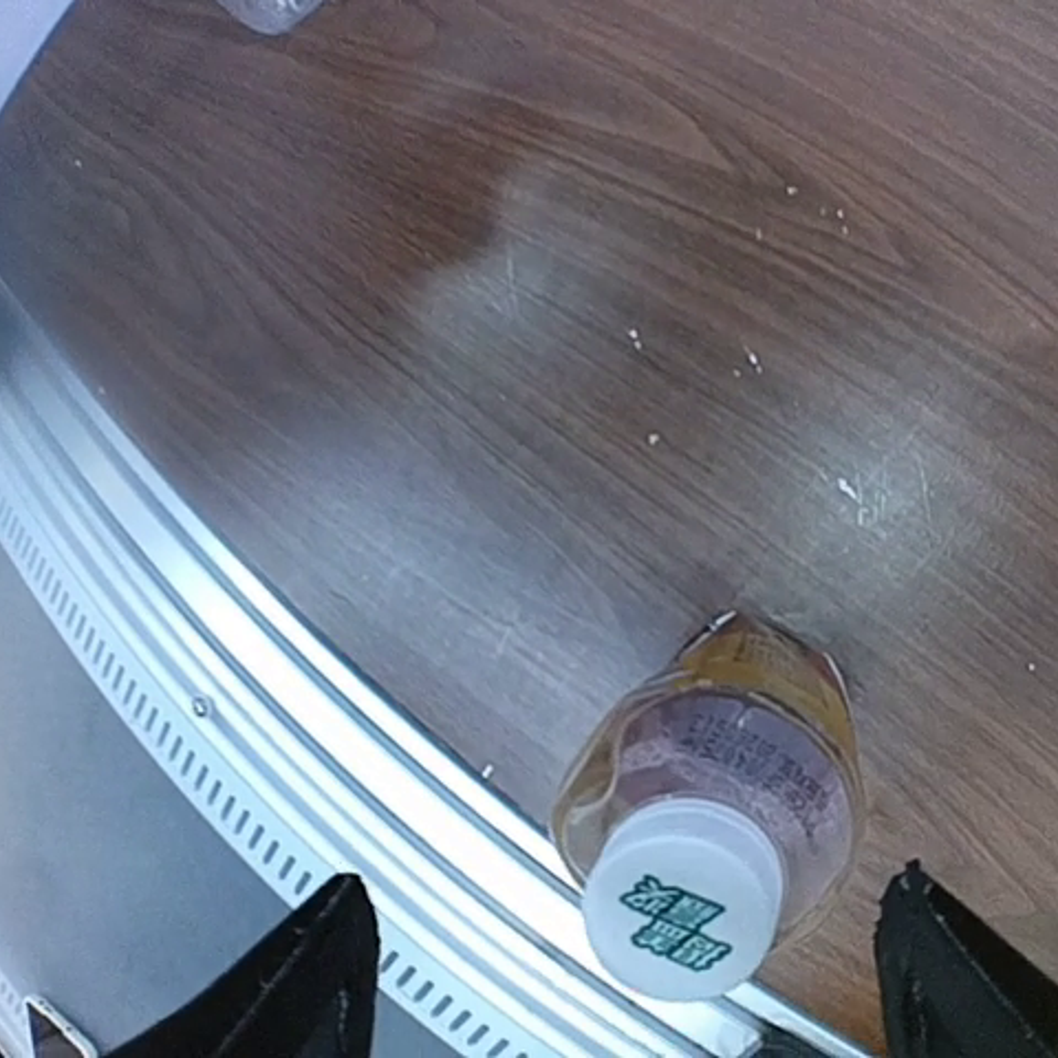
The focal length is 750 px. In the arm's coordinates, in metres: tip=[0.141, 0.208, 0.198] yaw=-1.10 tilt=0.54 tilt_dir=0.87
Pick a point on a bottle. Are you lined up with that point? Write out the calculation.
Bottle: pixel (708, 810)
Going straight down, the gripper lands at: (633, 912)
Offset right in the image ≈ 0.009 m
Offset up in the image ≈ 0.014 m
Image right, in the arm's axes = (cos(yaw), sin(yaw)) = (cos(-1.10), sin(-1.10)) = (0.454, -0.891)
Image up, in the arm's axes = (-sin(yaw), cos(yaw)) = (0.891, 0.454)
Move = offset right × image right + offset up × image up = 0.009 × (0.454, -0.891) + 0.014 × (0.891, 0.454) = (0.017, -0.002) m
Target = tip + move = (0.141, 0.208) + (0.017, -0.002) = (0.158, 0.206) m
Length of the move = √(0.017² + (-0.002)²) = 0.017 m
Lined up (within 0.02 m)? 0.017 < 0.02, so yes
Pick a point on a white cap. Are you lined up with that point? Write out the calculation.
White cap: pixel (684, 887)
Going straight down, the gripper lands at: (633, 912)
Offset right in the image ≈ 0.007 m
Offset up in the image ≈ 0.004 m
Image right, in the arm's axes = (cos(yaw), sin(yaw)) = (cos(-1.10), sin(-1.10)) = (0.454, -0.891)
Image up, in the arm's axes = (-sin(yaw), cos(yaw)) = (0.891, 0.454)
Move = offset right × image right + offset up × image up = 0.007 × (0.454, -0.891) + 0.004 × (0.891, 0.454) = (0.007, -0.004) m
Target = tip + move = (0.141, 0.208) + (0.007, -0.004) = (0.148, 0.204) m
Length of the move = √(0.007² + (-0.004)²) = 0.008 m
Lined up (within 0.02 m)? 0.008 < 0.02, so yes
